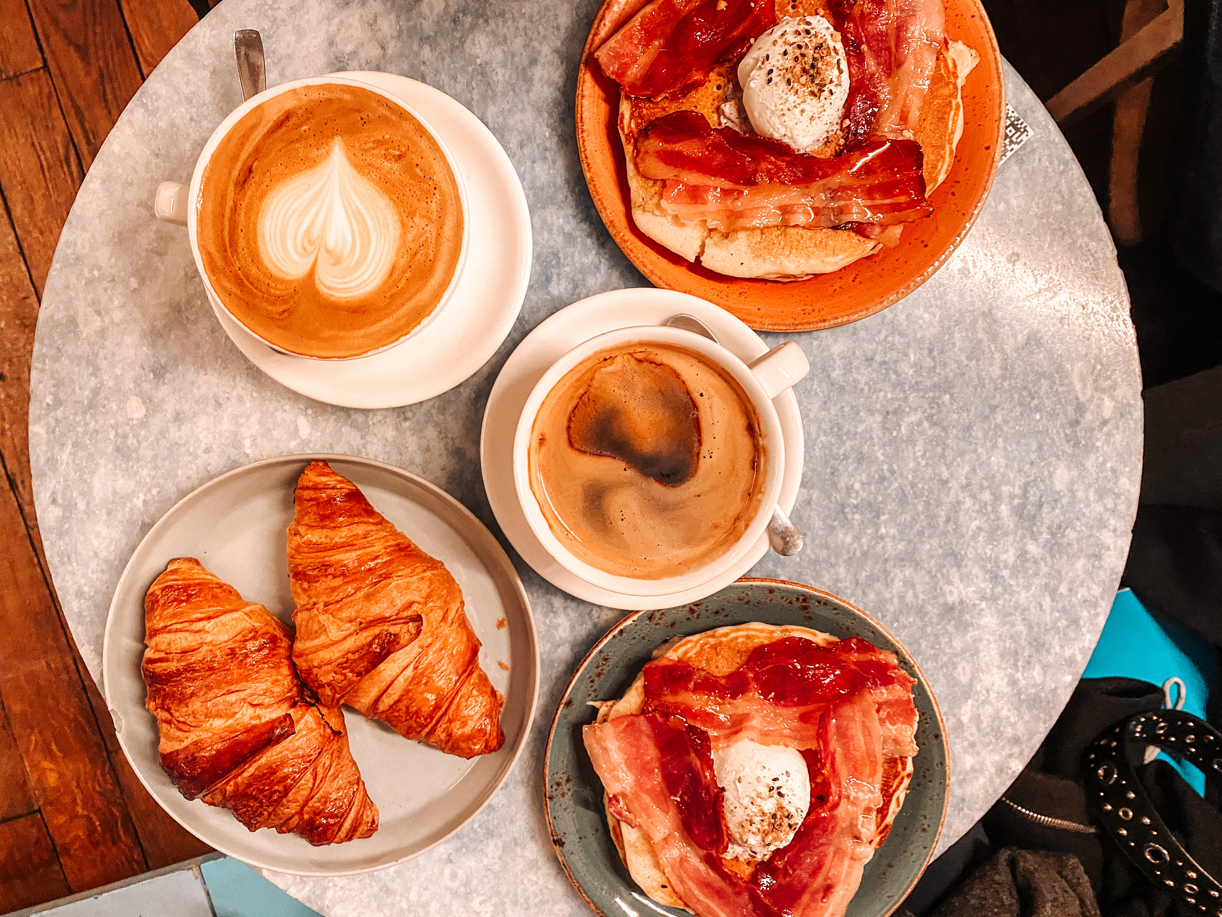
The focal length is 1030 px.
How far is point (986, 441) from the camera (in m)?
0.576
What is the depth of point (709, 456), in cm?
47.6
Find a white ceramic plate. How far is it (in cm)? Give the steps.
Location: (263, 576)
Edges: (171, 510), (490, 796)
Span in pixels = √((490 − 171)² + (796 − 510)²) = 428 px
Actual span ≈ 22.1 cm
Depth = focal length × actual span ÷ span in pixels = 1030 × 22.1 ÷ 428 = 53.2 cm
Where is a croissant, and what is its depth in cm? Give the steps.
Location: (384, 621)
Edges: (298, 482), (472, 756)
Span in pixels = √((472 − 298)² + (756 − 482)²) = 325 px
Actual span ≈ 15.7 cm
Depth = focal length × actual span ÷ span in pixels = 1030 × 15.7 ÷ 325 = 49.8 cm
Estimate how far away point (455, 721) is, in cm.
51.0
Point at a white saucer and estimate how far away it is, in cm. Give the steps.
Location: (469, 298)
Edges: (364, 406), (501, 147)
Span in pixels = √((501 − 364)² + (406 − 147)²) = 293 px
Actual span ≈ 14.2 cm
Depth = focal length × actual span ÷ span in pixels = 1030 × 14.2 ÷ 293 = 49.9 cm
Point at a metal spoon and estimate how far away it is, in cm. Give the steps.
Location: (779, 521)
Edges: (686, 316), (793, 553)
Span in pixels = √((793 − 686)² + (553 − 316)²) = 260 px
Actual span ≈ 12.1 cm
Depth = focal length × actual span ÷ span in pixels = 1030 × 12.1 ÷ 260 = 47.9 cm
